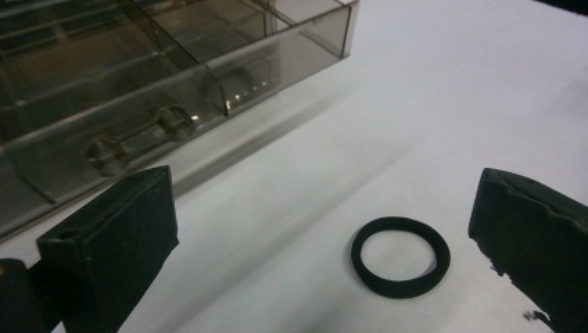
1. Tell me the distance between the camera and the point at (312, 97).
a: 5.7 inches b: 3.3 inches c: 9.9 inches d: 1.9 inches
c
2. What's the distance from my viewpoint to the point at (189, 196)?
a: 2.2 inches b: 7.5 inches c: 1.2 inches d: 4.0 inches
b
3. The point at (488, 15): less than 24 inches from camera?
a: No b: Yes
b
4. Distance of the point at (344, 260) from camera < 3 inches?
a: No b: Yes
a
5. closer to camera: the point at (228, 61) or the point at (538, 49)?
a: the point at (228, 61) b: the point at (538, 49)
a
